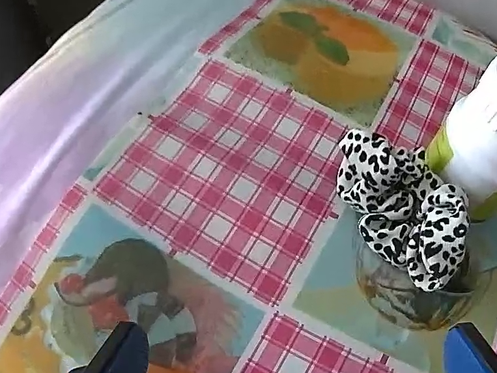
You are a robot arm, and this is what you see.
width of the black-and-white spotted scrunchie at (x=412, y=215) in scene = 5.0 cm.
Euclidean distance the bottle at (x=492, y=145) to the black-and-white spotted scrunchie at (x=412, y=215) = 5.9 cm.
the black-and-white spotted scrunchie at (x=412, y=215) max extent = 8.5 cm.
the black-and-white spotted scrunchie at (x=412, y=215)/the bottle at (x=492, y=145) closer to camera = The bottle.
